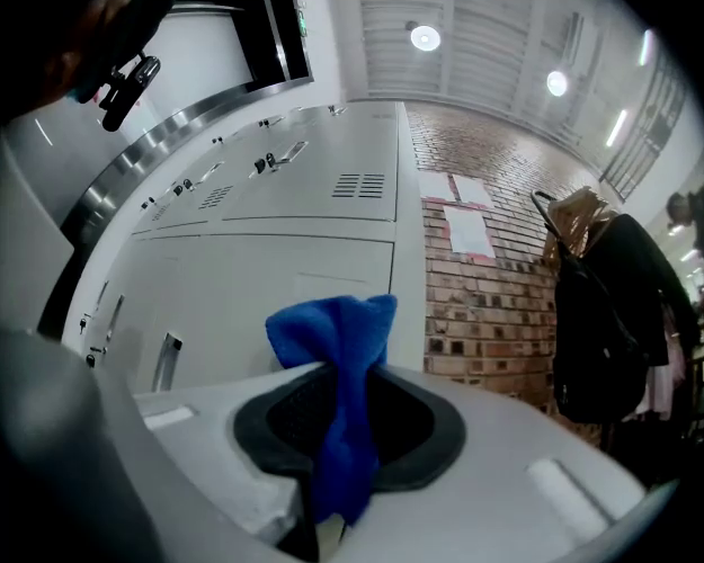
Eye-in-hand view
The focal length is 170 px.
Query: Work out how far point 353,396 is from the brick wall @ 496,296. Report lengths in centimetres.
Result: 72.4
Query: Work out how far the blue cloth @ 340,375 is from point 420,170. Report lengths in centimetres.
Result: 126.2
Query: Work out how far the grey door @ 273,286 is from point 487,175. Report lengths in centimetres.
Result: 153.2
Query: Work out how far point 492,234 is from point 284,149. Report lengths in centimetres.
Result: 93.2
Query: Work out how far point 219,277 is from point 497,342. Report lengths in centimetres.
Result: 76.9
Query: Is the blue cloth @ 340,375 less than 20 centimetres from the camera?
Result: yes
